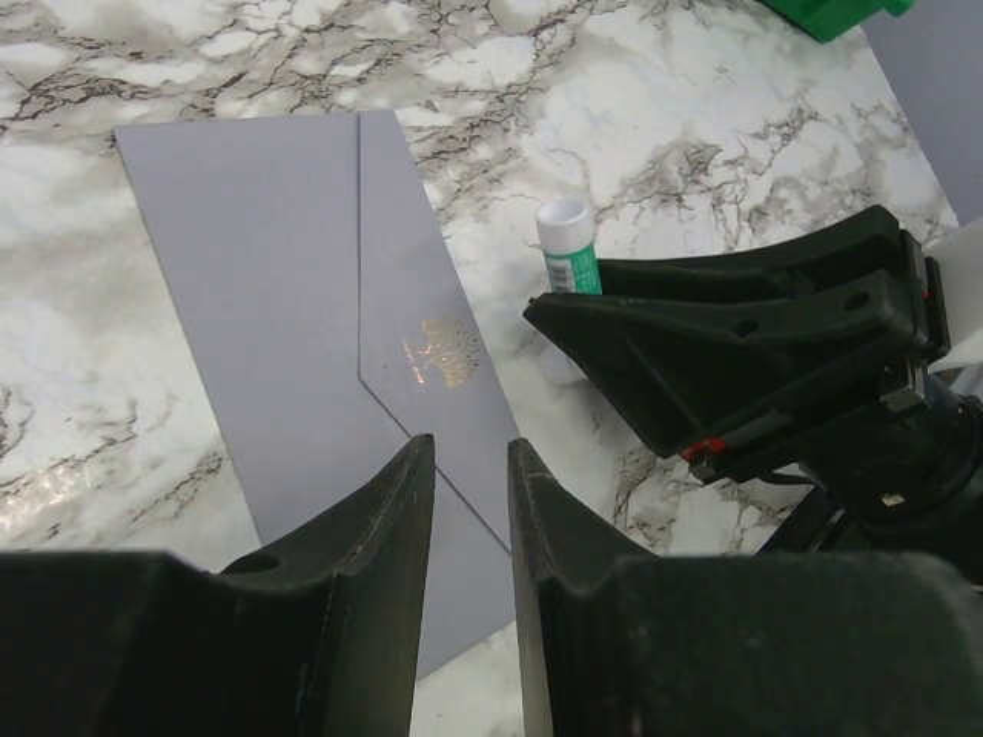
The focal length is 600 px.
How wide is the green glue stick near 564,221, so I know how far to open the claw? Roughly 0.7 inches.
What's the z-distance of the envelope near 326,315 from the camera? Roughly 9.0 inches.
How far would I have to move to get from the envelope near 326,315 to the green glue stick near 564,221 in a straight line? Roughly 3.8 inches.
